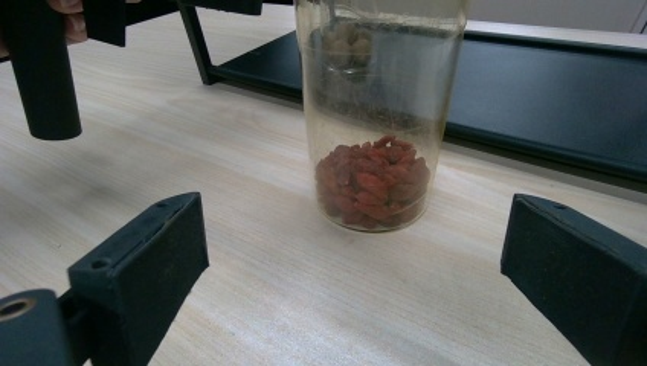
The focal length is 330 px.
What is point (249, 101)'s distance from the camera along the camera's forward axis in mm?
287

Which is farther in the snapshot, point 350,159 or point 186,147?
point 186,147

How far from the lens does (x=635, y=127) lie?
0.209 meters

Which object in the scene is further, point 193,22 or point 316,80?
point 193,22

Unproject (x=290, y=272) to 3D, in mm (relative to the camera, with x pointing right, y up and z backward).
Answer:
(-15, -40, -151)

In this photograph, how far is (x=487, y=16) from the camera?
144.6 centimetres

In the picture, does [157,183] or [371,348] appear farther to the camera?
[157,183]

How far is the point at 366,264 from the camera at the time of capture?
0.496 ft

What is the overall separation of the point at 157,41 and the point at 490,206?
17.85 inches

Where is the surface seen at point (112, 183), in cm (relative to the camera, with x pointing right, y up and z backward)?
(-13.3, 0.0, -20.8)

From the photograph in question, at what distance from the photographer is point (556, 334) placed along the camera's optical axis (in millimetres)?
123

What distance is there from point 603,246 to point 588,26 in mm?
1673

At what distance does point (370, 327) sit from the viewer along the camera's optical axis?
129 mm

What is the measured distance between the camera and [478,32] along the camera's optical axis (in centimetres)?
35.0

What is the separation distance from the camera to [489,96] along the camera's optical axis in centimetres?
25.2

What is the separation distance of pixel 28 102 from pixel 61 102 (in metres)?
0.014

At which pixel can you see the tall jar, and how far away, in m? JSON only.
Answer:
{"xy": [377, 115], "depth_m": 0.129}

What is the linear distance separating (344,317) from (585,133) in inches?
7.66
